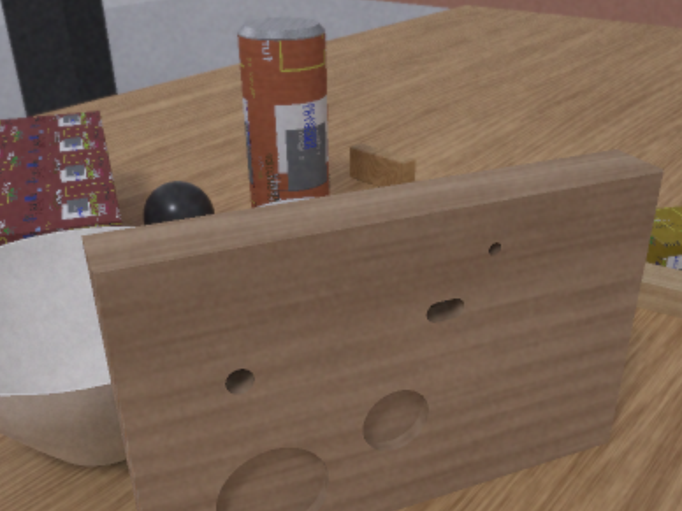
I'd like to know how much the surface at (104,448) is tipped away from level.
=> 54°.
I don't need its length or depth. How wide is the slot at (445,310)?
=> 0.008 meters.
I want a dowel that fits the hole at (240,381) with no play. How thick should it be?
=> 0.009 meters.
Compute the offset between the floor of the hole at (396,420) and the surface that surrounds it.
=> 0.005 meters.
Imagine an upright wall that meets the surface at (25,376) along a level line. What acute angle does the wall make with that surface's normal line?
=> 54°.
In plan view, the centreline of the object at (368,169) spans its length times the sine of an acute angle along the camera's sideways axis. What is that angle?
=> 45°.
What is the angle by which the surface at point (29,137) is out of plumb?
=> 90°.
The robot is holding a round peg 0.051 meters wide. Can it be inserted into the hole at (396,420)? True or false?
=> False.
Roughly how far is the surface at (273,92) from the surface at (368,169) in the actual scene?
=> 0.153 meters.
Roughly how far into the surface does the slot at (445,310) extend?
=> 0.010 meters.
